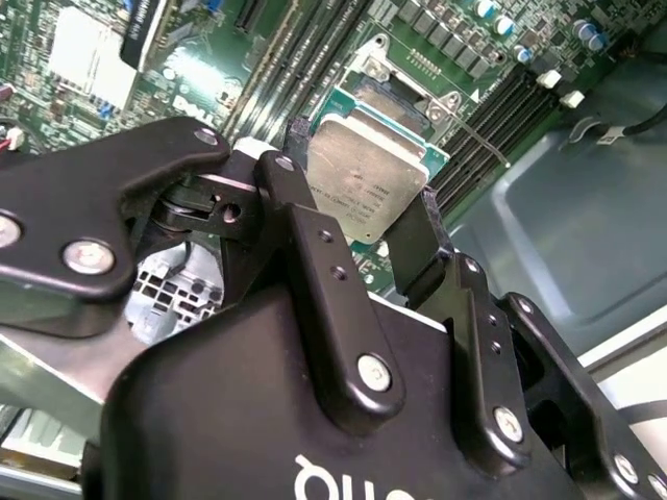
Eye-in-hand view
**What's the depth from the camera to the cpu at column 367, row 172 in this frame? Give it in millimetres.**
144

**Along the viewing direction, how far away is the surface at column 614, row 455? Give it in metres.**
0.086

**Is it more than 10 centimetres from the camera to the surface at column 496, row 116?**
Yes

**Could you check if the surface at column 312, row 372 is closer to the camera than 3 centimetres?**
No

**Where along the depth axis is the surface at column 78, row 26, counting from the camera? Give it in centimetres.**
22.2

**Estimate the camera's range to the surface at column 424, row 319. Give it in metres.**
0.101

